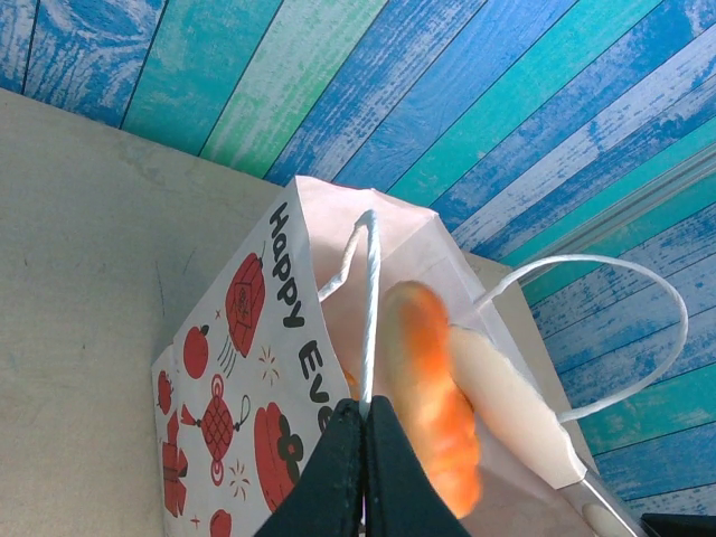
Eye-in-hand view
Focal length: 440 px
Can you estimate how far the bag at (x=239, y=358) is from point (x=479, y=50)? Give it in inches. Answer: 18.8 inches
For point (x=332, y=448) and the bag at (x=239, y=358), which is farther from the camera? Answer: The bag at (x=239, y=358)
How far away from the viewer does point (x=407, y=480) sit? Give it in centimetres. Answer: 6.0 centimetres
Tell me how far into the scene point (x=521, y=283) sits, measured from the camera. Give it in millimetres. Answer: 1011 millimetres
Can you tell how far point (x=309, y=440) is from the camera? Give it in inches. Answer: 7.4 inches
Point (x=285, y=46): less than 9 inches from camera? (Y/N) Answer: N
